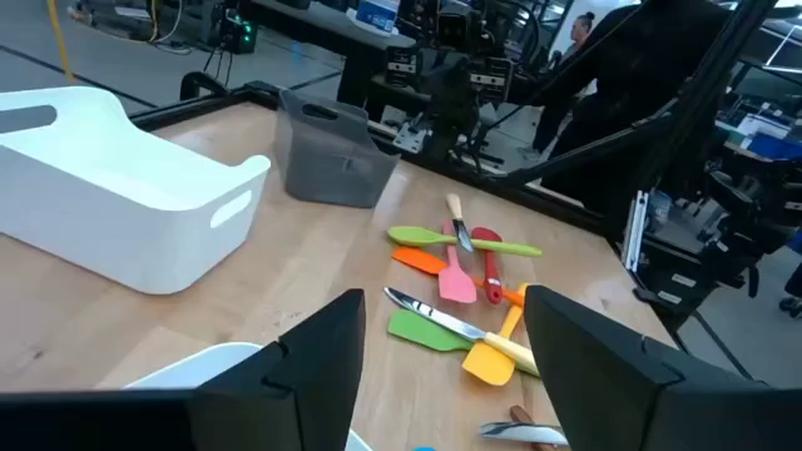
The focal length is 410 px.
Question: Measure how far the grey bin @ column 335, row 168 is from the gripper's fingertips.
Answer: 387mm from the fingertips.

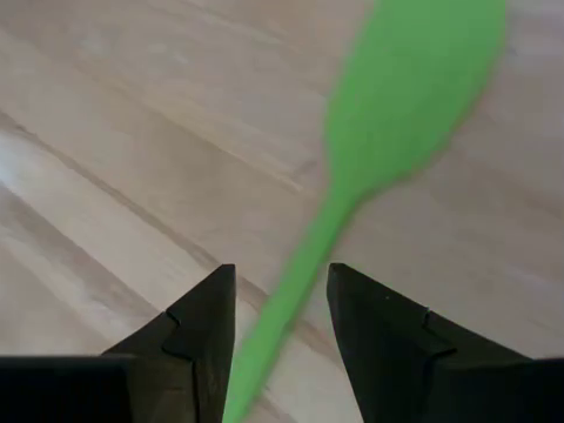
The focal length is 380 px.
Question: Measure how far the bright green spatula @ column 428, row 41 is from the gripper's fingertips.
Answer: 82mm from the fingertips.

